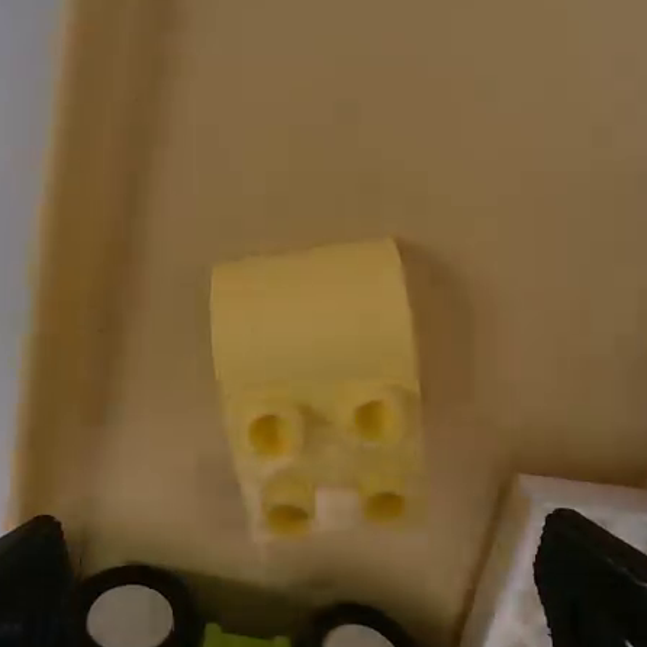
| jaw tips to the car forward along the tool axis | 0.3 inches |
| left/right shift for the car | 1.4 inches to the left |
| Up/down (gripper camera) from the gripper's centerline to the car | Down |
